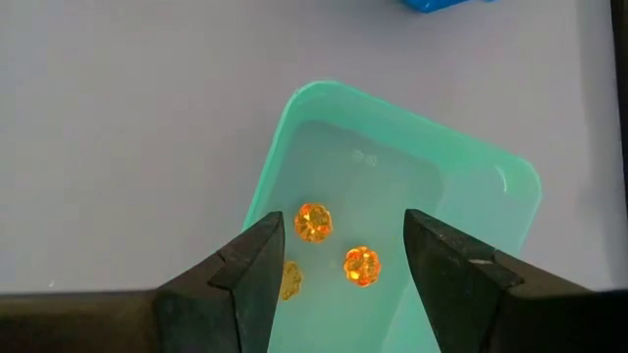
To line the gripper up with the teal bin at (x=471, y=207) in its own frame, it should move 0.083 m to the right and 0.027 m down.
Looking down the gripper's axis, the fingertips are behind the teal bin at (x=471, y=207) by 0.075 m.
